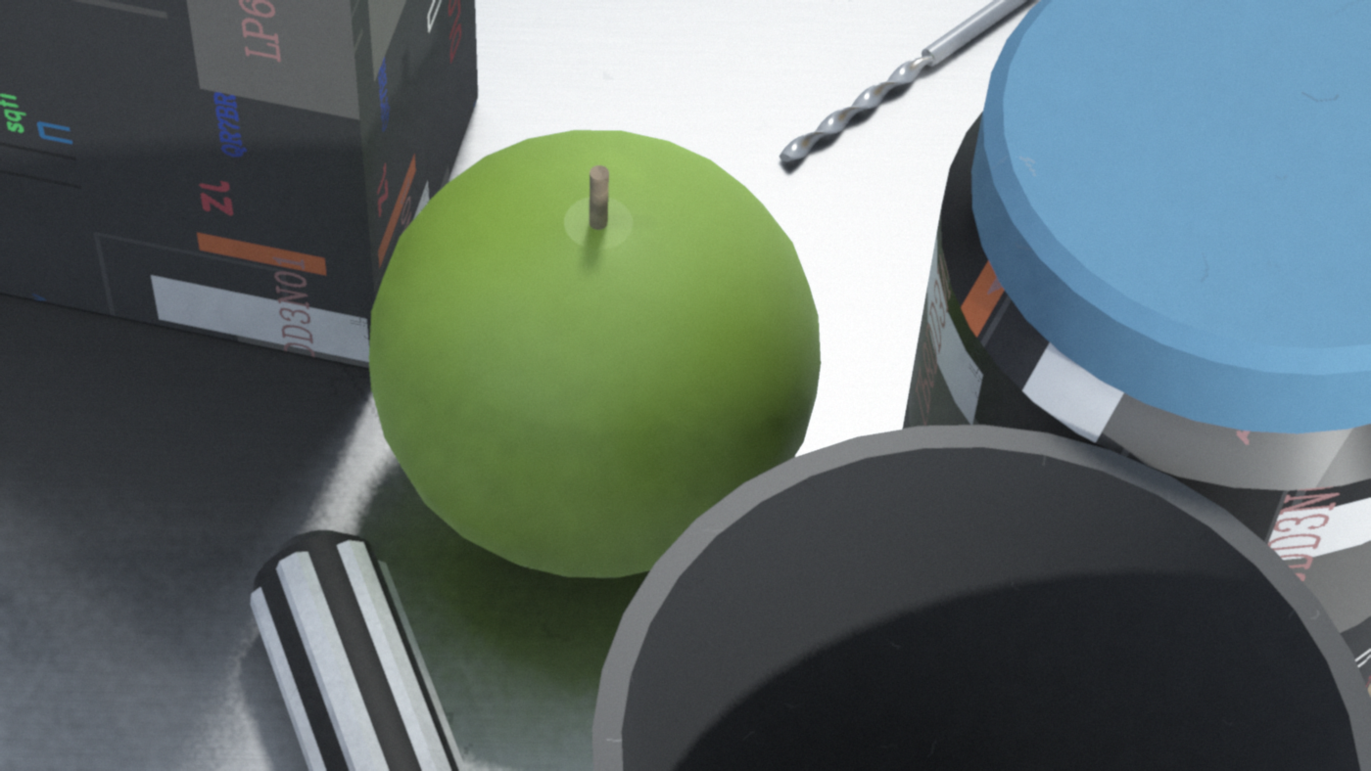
depth reading for the spot at pixel [1366, 221] - 31.1 cm
more distant of the spot at pixel [1230, 171] / the spot at pixel [531, 745] - The spot at pixel [531, 745]
closest to lens, the spot at pixel [193, 434] or the spot at pixel [889, 445] - The spot at pixel [889, 445]
depth to the spot at pixel [482, 79] - 46.3 cm
depth to the spot at pixel [33, 706] - 39.1 cm
3D dist the spot at pixel [1366, 221] to the spot at pixel [1230, 171] - 1.6 cm
